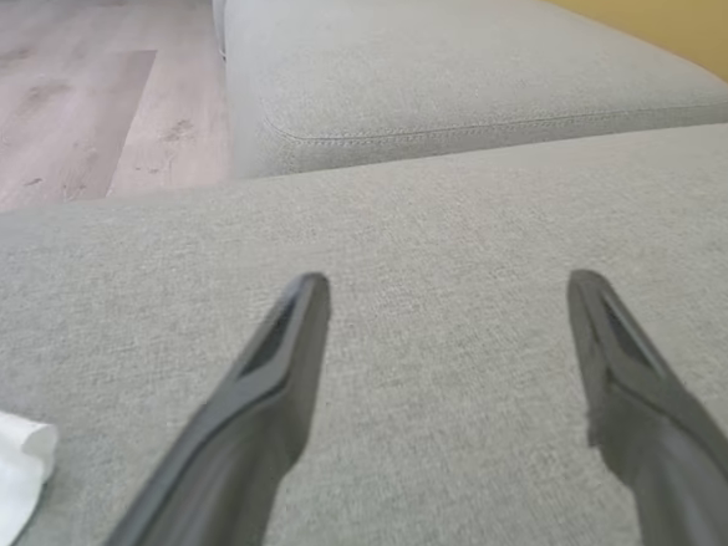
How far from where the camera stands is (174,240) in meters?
0.298

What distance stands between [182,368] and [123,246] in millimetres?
103

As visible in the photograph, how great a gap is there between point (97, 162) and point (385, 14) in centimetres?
82.4

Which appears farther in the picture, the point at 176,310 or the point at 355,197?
the point at 355,197

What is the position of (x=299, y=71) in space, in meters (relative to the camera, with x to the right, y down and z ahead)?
(-0.067, -0.212, 0.640)

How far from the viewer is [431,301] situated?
0.237 meters

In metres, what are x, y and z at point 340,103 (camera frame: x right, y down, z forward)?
(-0.021, -0.158, 0.566)

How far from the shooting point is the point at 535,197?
31.4 cm

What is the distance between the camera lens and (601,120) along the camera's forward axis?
577 mm

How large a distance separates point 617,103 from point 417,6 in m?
0.379

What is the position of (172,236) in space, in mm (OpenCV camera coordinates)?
(-89, -18, 301)

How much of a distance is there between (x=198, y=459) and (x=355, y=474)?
111mm

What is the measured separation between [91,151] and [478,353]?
4.614ft

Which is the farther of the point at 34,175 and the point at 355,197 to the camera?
the point at 34,175

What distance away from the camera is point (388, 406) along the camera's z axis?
19.5 cm

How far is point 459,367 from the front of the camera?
0.678ft

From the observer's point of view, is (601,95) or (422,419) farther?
(601,95)

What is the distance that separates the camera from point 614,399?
0.078 metres

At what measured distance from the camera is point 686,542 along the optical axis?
0.062 m

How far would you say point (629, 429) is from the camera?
0.077 meters

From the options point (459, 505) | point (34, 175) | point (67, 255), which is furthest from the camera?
point (34, 175)

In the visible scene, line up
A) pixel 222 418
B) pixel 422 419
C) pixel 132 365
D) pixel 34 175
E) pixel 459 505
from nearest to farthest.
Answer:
1. pixel 222 418
2. pixel 459 505
3. pixel 422 419
4. pixel 132 365
5. pixel 34 175

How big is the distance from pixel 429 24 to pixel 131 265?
588 mm
